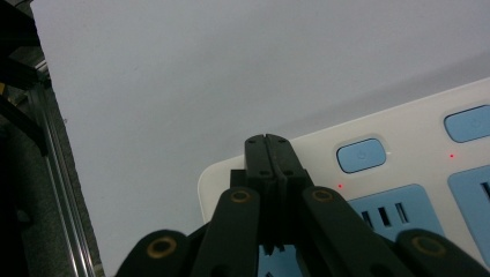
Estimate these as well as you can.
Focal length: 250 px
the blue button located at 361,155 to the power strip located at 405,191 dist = 21 mm
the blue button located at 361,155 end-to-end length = 18 mm
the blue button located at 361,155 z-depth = 103 mm
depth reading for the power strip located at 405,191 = 96 mm
